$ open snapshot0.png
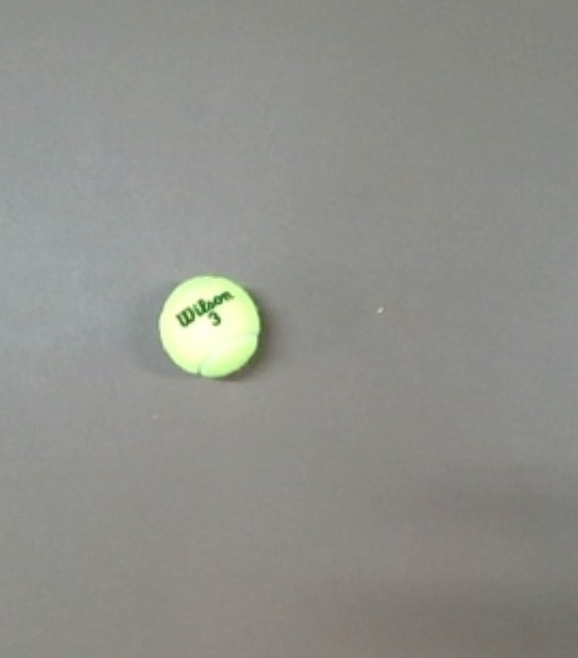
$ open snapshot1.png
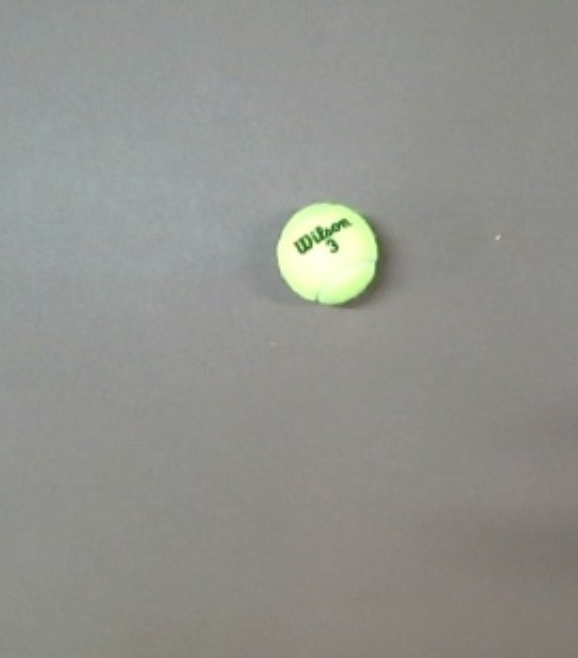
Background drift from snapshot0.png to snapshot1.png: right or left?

right

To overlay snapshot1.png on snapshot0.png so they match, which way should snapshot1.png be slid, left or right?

left

